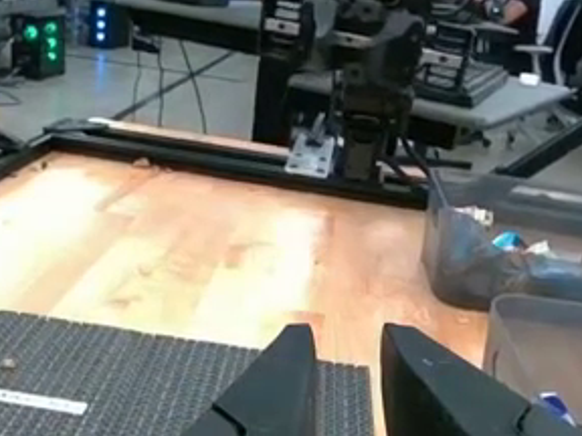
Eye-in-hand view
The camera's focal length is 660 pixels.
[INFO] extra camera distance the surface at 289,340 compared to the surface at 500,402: 2.2 cm
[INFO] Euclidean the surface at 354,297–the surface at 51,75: 408.8 cm
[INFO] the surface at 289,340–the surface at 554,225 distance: 60.1 cm
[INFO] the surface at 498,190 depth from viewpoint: 64.0 cm
